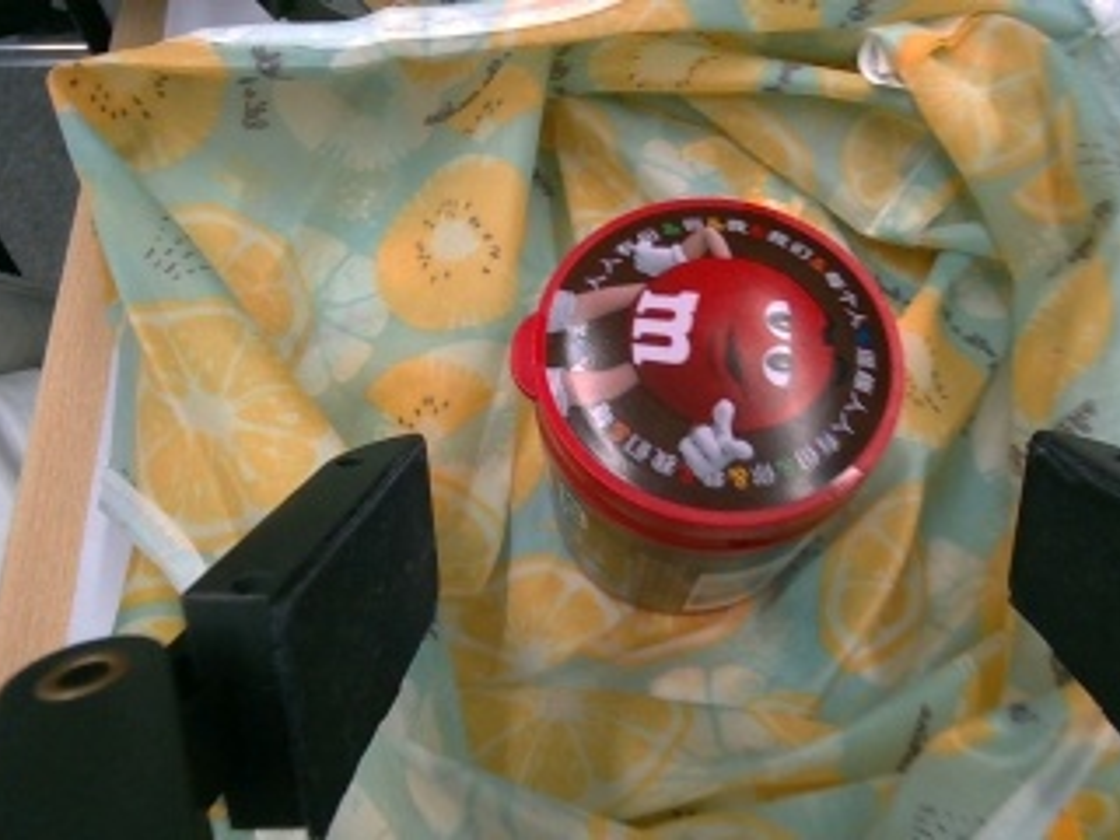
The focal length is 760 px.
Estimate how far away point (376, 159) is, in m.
0.204
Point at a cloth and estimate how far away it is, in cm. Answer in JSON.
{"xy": [351, 176], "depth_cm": 20.1}
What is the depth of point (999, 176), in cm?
19.6
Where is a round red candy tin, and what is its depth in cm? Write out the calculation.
Position in the image: (705, 358)
Endpoints: (557, 269), (827, 512)
Size in pixels = sqrt((827 - 557)^2 + (512 - 269)^2) = 363 px
True size: about 6.2 cm
Distance = focal length * true size / size in pixels = 760 * 6.2 / 363 = 13.0 cm
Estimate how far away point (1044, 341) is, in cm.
18.1
